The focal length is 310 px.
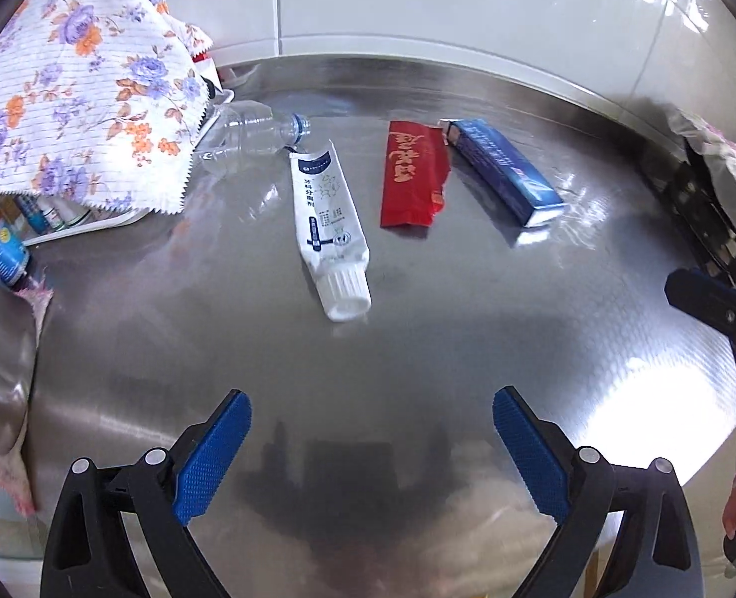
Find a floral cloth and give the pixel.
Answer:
(75, 92)

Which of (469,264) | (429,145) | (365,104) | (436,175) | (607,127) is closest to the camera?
(469,264)

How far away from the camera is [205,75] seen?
266 mm

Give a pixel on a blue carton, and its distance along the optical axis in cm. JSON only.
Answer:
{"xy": [504, 172], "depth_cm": 21.7}

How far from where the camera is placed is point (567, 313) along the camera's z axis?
0.180 m

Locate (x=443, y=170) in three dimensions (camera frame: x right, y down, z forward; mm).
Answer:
(59, -101, 220)

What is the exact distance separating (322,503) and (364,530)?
0.024 metres

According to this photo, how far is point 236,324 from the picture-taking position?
0.162 m

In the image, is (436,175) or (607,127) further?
(607,127)

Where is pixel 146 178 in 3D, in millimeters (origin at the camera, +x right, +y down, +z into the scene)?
(-176, -96, 182)

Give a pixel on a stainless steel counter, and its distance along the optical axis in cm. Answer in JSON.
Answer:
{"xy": [424, 327], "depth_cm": 16.9}

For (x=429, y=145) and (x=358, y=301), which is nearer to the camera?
(x=358, y=301)

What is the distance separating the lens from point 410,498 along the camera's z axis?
4.80 inches

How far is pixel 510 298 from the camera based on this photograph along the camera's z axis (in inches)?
7.20

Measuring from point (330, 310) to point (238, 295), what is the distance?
0.203 feet

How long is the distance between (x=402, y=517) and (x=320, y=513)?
3.9 centimetres

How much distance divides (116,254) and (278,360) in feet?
0.563

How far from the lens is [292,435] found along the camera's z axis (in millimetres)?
135

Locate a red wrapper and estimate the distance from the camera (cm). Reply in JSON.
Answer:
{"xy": [412, 174], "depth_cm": 21.8}

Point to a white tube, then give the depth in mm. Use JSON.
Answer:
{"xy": [330, 227], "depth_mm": 190}

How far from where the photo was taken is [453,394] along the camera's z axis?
0.150m

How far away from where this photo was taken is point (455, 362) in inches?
6.27

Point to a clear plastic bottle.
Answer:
(247, 135)
